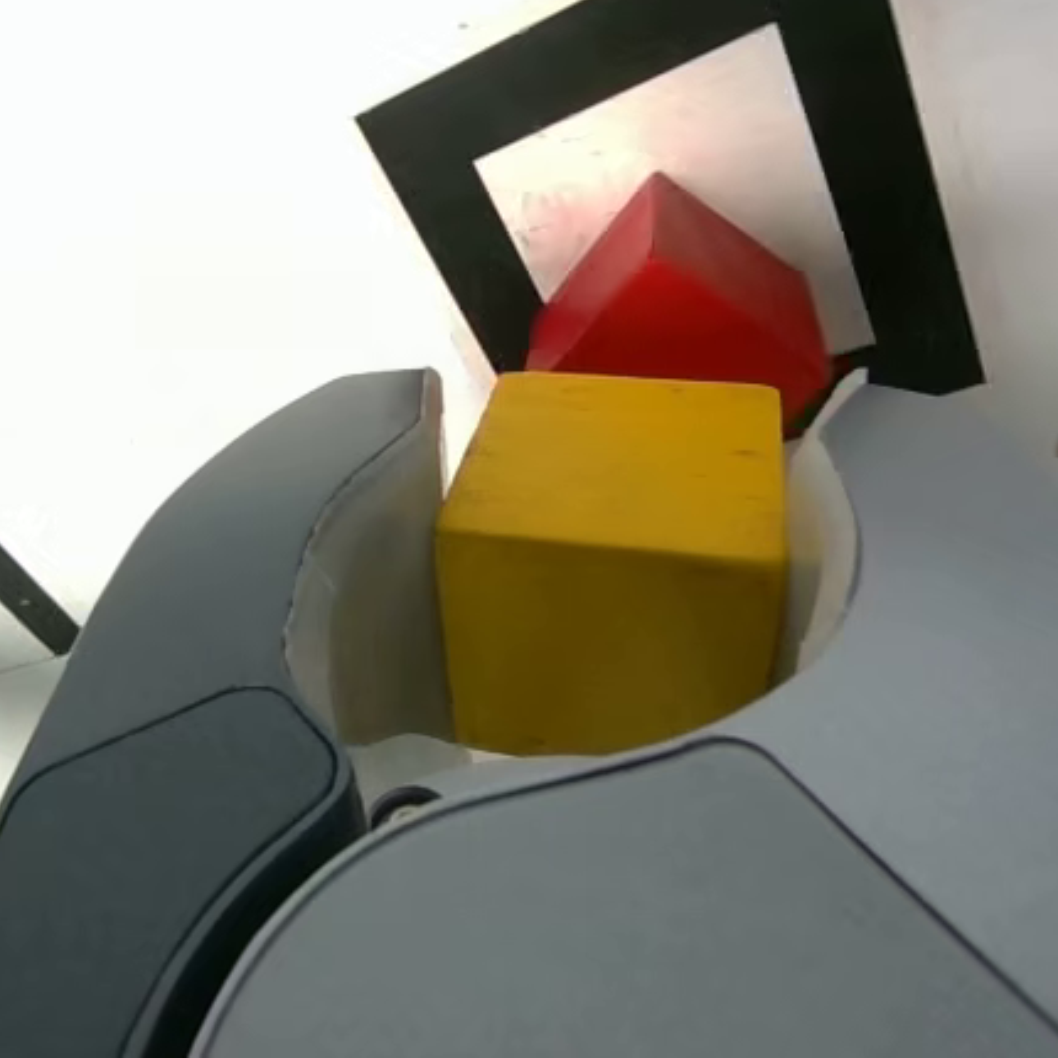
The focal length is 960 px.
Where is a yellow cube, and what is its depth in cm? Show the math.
Location: (589, 626)
Opposite edges: (436, 564), (783, 564)
Size in pixels = 783 - 436 = 347 px
Actual size ≈ 3.7 cm
Distance from the camera = focal length × actual size / size in pixels = 960 × 3.7 / 347 = 10.2 cm
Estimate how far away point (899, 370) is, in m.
0.205
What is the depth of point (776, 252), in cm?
19.5
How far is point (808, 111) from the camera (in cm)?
17.7
